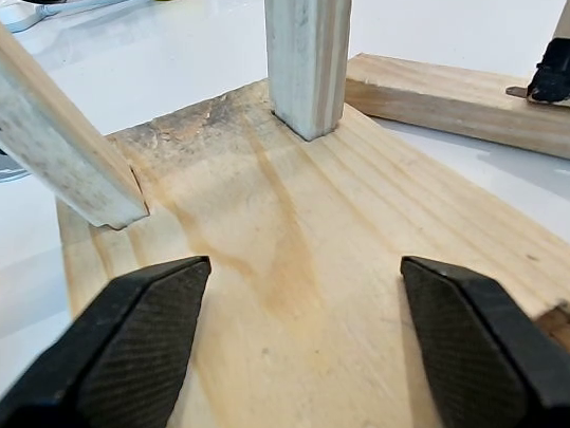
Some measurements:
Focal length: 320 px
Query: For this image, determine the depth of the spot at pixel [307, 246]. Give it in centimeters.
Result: about 10.9 cm
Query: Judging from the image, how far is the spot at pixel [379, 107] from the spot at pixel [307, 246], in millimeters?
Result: about 118 mm
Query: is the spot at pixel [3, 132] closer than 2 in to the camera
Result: no
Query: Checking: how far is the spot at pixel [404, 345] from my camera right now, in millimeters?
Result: about 82 mm
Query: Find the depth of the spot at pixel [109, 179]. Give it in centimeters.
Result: about 12.3 cm
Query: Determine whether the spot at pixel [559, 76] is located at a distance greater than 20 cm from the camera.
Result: no
